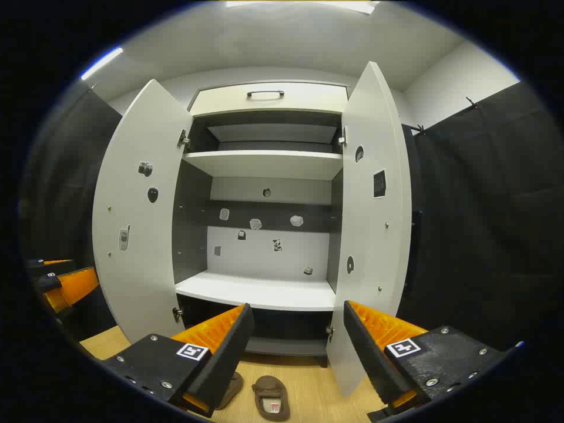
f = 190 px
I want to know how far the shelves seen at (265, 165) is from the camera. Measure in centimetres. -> 62.3 centimetres
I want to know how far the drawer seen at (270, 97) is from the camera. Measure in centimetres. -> 52.6 centimetres
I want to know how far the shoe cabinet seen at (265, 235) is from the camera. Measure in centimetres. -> 75.4 centimetres
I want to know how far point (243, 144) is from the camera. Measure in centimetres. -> 79.2 centimetres
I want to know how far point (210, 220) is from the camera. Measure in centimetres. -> 77.1 centimetres
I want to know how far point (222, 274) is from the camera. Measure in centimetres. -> 69.3 centimetres
